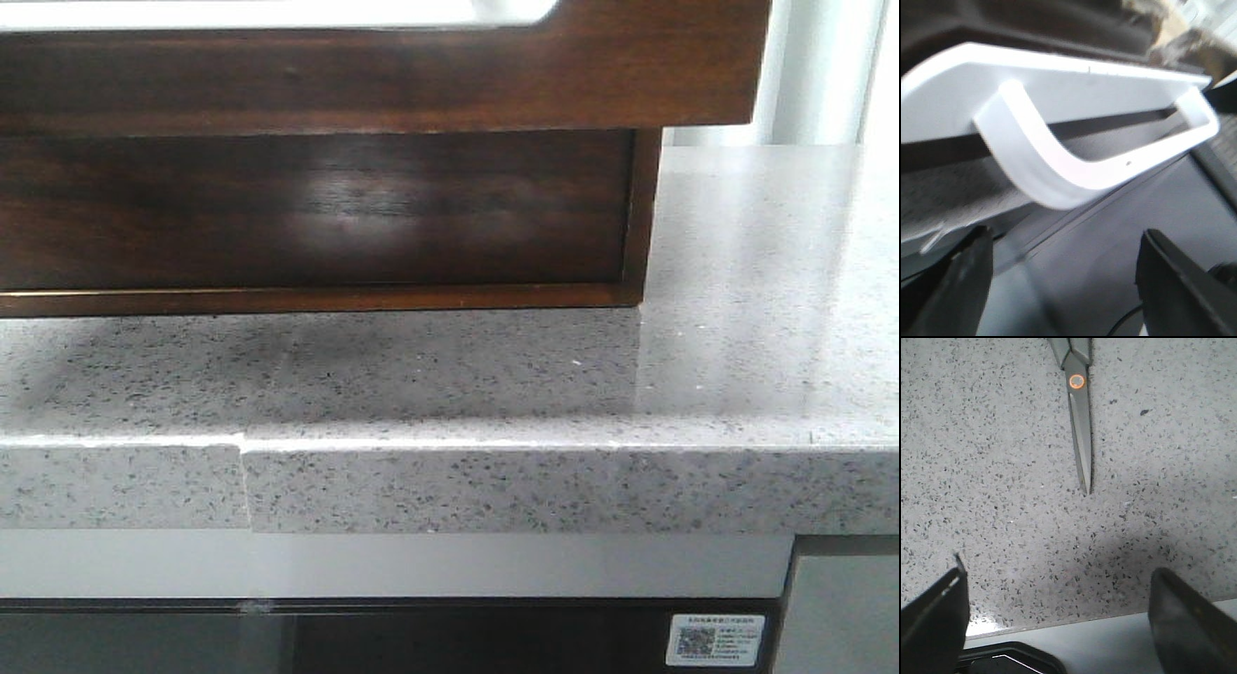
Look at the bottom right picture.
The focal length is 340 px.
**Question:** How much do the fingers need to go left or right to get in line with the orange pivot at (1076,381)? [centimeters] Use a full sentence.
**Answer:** The off-center distance of the orange pivot at (1076,381) from the gripper centerline is 1.2 centimeters right.

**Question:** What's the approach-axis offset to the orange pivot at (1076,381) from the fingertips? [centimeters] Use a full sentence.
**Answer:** The axial distance from the jaws to the orange pivot at (1076,381) is 16.1 centimeters.

